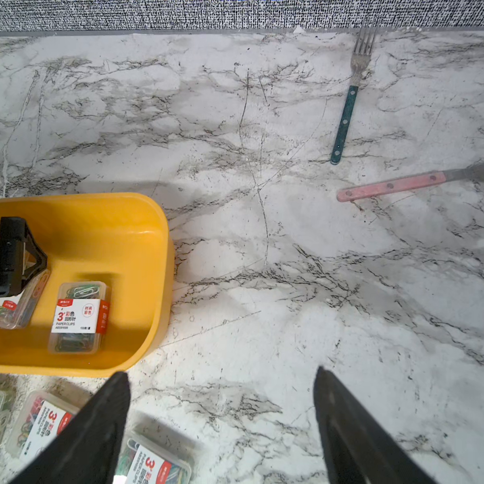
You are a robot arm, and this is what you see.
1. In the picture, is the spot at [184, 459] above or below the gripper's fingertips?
Below
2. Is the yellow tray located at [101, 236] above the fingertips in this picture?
Yes
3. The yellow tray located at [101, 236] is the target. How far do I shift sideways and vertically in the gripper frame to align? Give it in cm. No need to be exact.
Left: 16 cm, down: 7 cm
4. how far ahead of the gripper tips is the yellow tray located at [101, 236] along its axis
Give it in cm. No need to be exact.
24 cm
